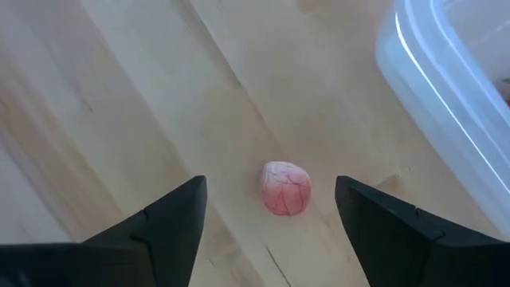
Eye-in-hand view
> Does the pink berry measure wider than 0.04m across?
no
> Range to the pink berry? Roughly is fine. Tell me briefly.
Depth: 0.11m.
